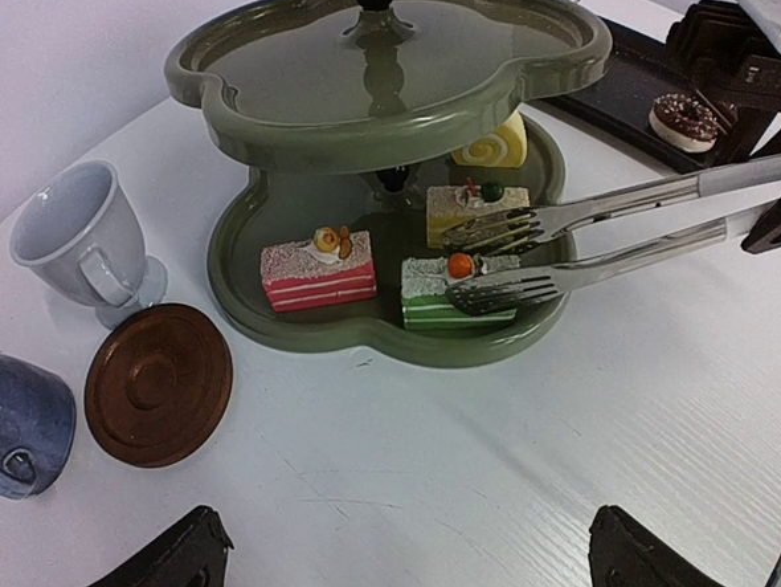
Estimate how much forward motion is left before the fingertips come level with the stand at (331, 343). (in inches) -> 6.4 in
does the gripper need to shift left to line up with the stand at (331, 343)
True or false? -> true
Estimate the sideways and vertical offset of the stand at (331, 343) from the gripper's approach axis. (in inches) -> left 1.8 in, down 1.7 in
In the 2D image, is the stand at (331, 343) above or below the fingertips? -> above
